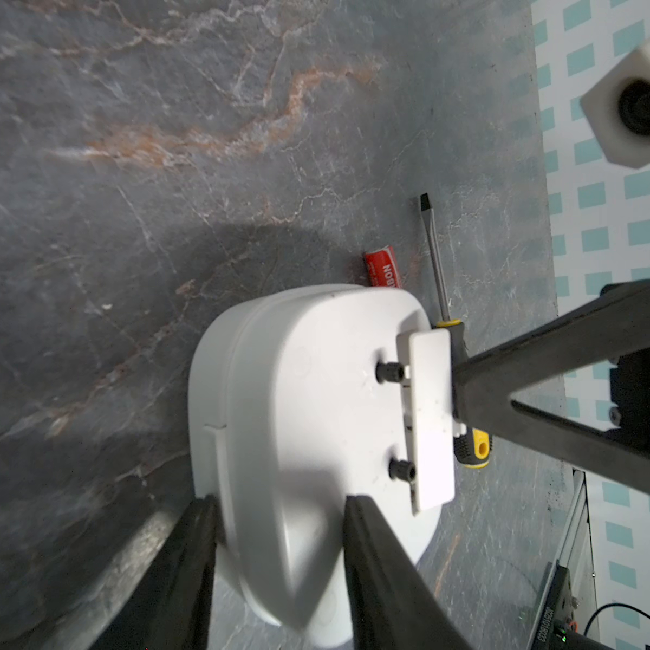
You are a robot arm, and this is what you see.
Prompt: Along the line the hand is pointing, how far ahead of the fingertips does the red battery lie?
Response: 103 mm

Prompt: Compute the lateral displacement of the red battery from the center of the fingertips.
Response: right 53 mm

